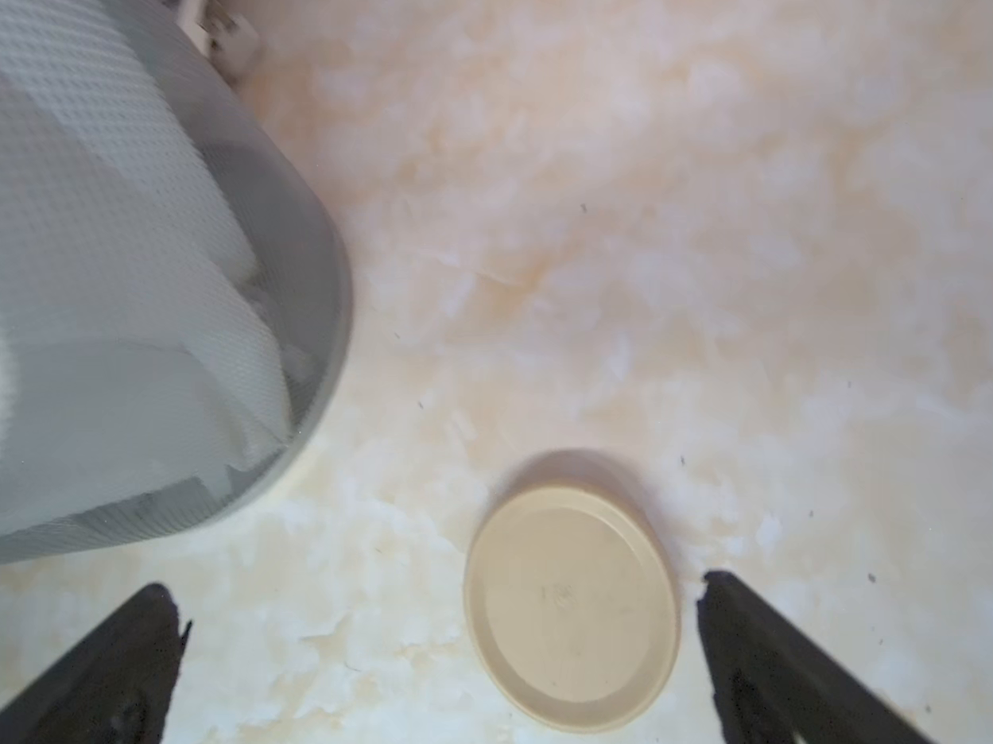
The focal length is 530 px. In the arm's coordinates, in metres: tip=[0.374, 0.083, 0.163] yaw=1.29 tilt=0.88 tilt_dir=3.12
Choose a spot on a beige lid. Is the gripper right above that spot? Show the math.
Beige lid: pixel (572, 614)
Spot straight below the gripper: (541, 569)
Error right in the picture ≈ 0.010 m
Error up in the picture ≈ -0.015 m
Picture right, in the arm's axes = (cos(yaw), sin(yaw)) = (cos(1.29), sin(1.29)) = (0.277, 0.961)
Picture up, in the arm's axes = (-sin(yaw), cos(yaw)) = (-0.961, 0.277)
Move = error right * picture right + error up * picture up = 0.010 * (0.277, 0.961) + (-0.015) * (-0.961, 0.277) = (0.017, 0.005) m
Target = tip + move = (0.374, 0.083) + (0.017, 0.005) = (0.391, 0.088) m
Distance to move = sqrt(0.017^2 + 0.005^2) = 0.018 m
Lined up (within 0.02 m)? 0.018 < 0.02, so yes
